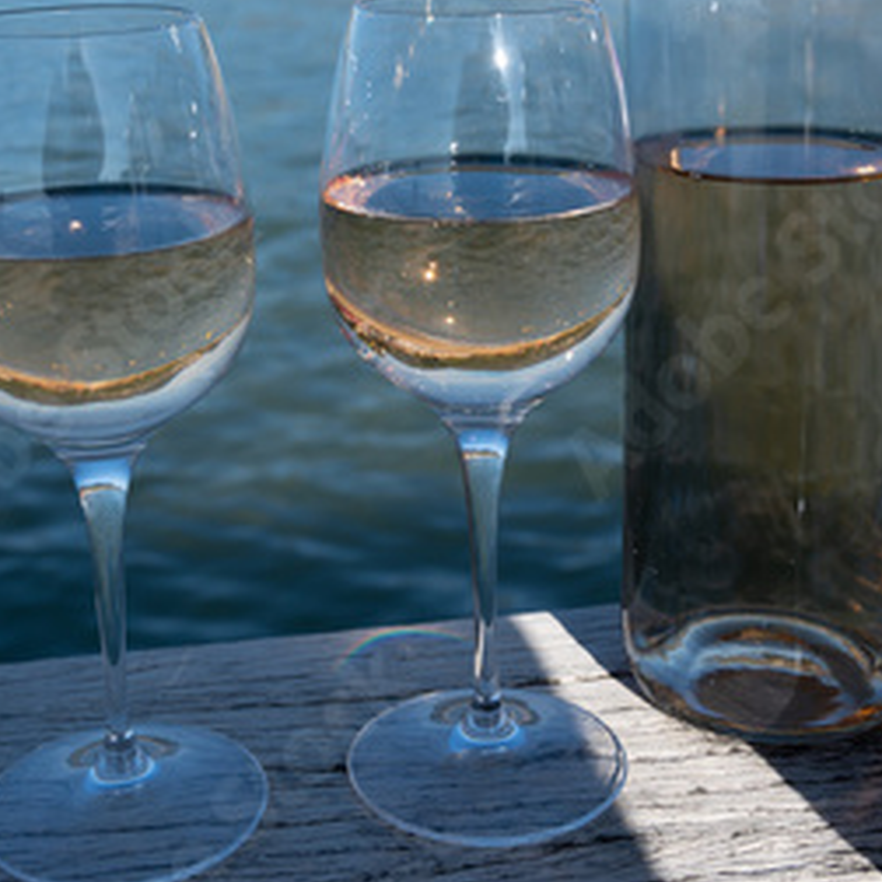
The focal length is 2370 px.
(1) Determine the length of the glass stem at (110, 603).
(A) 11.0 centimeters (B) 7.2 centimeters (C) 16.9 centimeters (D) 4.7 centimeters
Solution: B
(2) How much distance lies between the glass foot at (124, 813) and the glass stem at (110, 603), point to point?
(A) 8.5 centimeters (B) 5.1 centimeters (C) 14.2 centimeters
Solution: B
